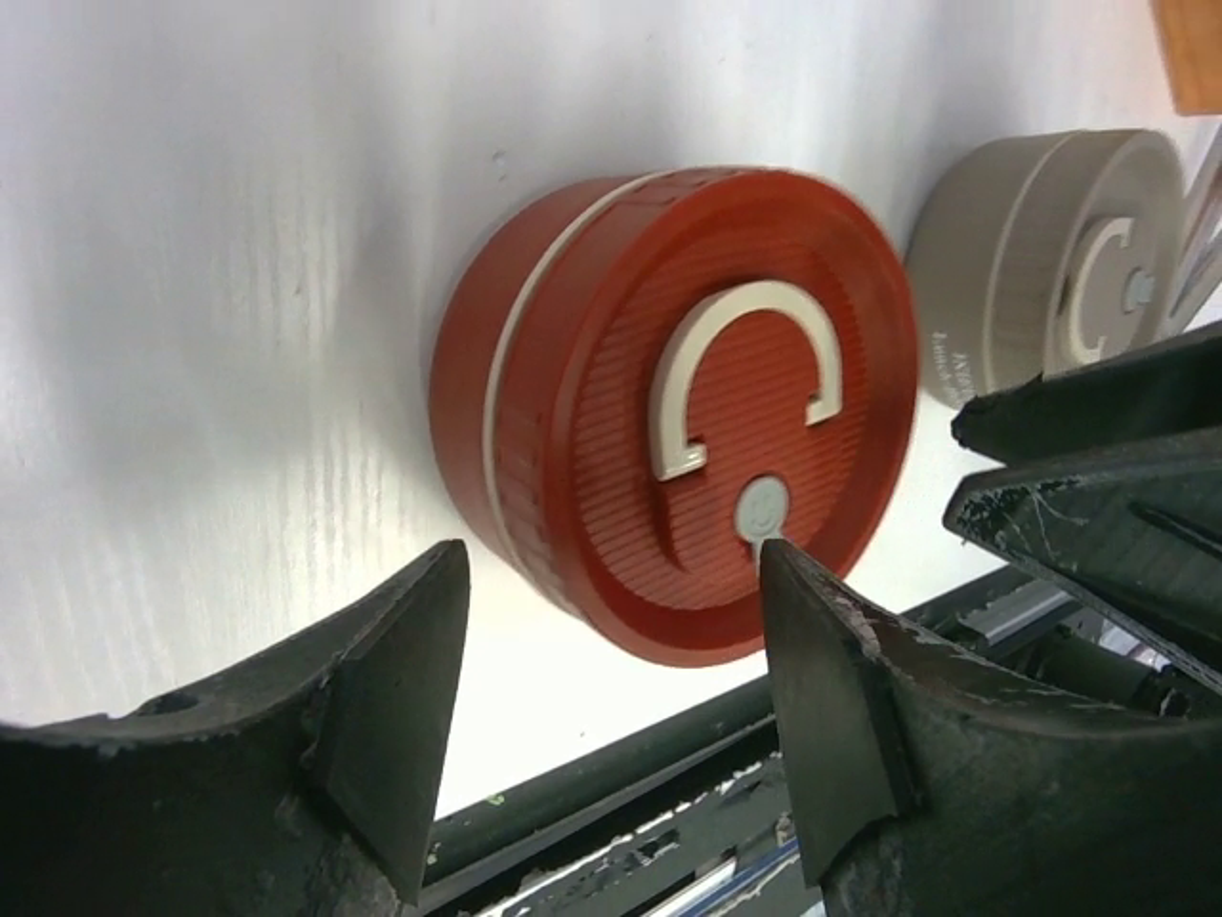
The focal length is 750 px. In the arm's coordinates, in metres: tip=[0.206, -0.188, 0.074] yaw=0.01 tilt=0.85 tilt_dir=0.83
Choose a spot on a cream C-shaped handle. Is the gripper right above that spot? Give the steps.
Cream C-shaped handle: pixel (676, 457)
Where the gripper would land: (594, 544)
Gap right in the picture ≈ 0.019 m
Gap up in the picture ≈ 0.016 m
Picture right, in the arm's axes = (cos(yaw), sin(yaw)) = (cos(0.01), sin(0.01)) = (1.000, 0.010)
Picture up, in the arm's axes = (-sin(yaw), cos(yaw)) = (-0.010, 1.000)
Move = gap right · picture right + gap up · picture up = 0.019 · (1.000, 0.010) + 0.016 · (-0.010, 1.000) = (0.019, 0.016) m
Goal = tip + move = (0.206, -0.188) + (0.019, 0.016) = (0.225, -0.172) m
Distance to move = √(0.019² + 0.016²) = 0.025 m
Lined up (within 0.02 m)? 0.025 ≥ 0.02, so no
